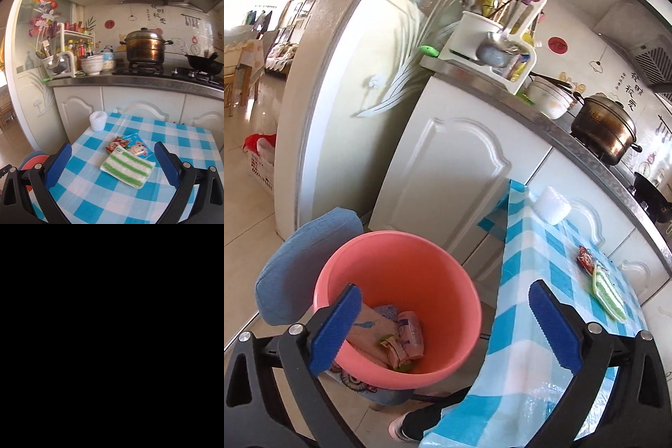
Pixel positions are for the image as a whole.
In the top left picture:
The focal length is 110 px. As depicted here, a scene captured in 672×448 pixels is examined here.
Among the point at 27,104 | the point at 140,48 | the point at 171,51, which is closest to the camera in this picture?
the point at 140,48

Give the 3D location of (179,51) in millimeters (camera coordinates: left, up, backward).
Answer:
(-580, 531, -672)

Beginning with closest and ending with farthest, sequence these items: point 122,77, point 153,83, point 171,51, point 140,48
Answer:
point 153,83 < point 122,77 < point 140,48 < point 171,51

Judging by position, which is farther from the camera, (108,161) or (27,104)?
(27,104)

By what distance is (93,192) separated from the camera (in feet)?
0.687

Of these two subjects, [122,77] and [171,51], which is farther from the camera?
[171,51]

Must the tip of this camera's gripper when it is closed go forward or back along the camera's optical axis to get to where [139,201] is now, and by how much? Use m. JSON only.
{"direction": "forward", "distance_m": 0.053}

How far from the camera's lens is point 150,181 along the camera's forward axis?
227mm

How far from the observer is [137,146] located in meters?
0.331

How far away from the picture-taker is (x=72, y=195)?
0.195 meters

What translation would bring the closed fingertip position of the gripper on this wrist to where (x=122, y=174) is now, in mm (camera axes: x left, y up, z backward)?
(-22, -122, -110)

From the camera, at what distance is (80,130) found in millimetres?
759

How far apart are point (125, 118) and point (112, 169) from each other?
29.8 centimetres

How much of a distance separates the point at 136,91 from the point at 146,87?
0.175 ft

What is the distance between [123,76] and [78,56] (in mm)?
400

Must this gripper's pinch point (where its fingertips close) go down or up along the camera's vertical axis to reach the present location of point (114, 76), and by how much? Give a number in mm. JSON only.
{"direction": "up", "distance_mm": 196}

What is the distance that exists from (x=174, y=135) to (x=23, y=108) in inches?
34.86

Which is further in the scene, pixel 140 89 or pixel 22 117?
pixel 22 117

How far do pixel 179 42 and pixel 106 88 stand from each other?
2.586 feet

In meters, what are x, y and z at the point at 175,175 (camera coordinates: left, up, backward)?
(-0.048, -0.048, -0.059)

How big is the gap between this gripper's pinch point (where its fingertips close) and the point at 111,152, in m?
0.210

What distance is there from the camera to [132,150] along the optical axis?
320 millimetres

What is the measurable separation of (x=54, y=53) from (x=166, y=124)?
2.351 ft

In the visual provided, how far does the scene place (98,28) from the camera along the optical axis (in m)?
0.825

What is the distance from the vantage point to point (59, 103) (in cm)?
72.0

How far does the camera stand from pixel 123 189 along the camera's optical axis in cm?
21.6

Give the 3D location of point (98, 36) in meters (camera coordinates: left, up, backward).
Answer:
(0.136, 0.759, -0.871)
